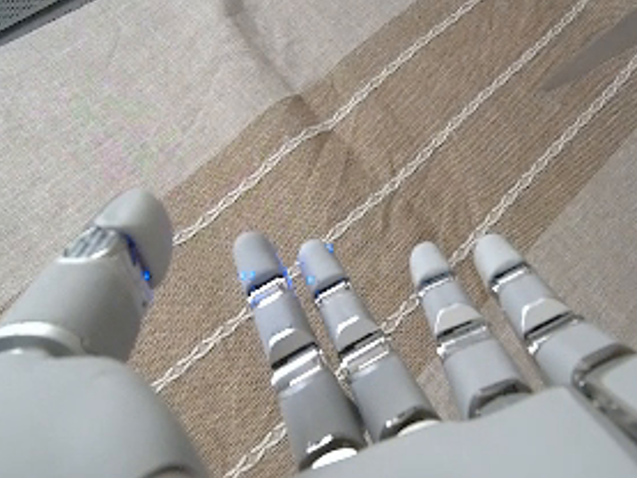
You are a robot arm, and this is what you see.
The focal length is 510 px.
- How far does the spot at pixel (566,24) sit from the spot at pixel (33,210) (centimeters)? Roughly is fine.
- 70 cm
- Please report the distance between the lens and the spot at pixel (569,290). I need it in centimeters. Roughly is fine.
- 54 cm
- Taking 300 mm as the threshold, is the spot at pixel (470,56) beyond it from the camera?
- Yes
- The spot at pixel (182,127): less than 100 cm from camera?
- Yes
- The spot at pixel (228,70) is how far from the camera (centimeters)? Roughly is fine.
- 64 cm
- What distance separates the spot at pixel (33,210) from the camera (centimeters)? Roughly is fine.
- 57 cm
